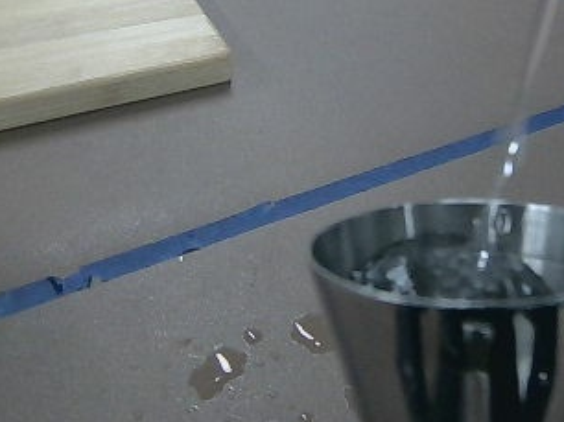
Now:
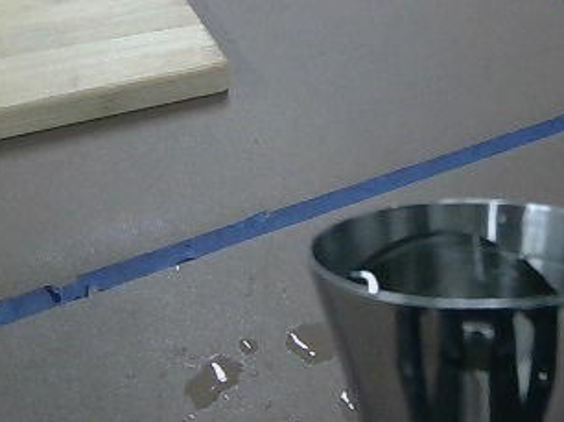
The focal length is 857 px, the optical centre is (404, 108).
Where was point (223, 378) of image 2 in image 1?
[228, 369]
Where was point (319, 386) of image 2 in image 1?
[325, 375]
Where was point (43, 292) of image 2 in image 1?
[46, 283]
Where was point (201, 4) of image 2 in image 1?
out of view
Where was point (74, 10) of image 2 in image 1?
[75, 0]
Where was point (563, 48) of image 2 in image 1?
out of view
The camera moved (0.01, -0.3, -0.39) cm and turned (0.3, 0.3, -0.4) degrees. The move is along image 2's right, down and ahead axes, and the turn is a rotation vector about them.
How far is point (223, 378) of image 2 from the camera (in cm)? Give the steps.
Same point in image 1: (228, 369)
Lens distortion: small
Corrected for the turn = (228, 369) rotated by (-0.3, -0.3, 0.4) degrees = (221, 373)
Disparity in y = 373 - 378 = -5 px, too small to triangulate
Estimated depth ≈ 29.8 cm
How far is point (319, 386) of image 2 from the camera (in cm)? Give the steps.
Same point in image 1: (325, 375)
Lens distortion: small
Corrected for the turn = (325, 375) rotated by (-0.3, -0.3, 0.4) degrees = (318, 379)
Disparity in y = 379 - 386 = -7 px, too small to triangulate
Estimated depth ≈ 30.2 cm
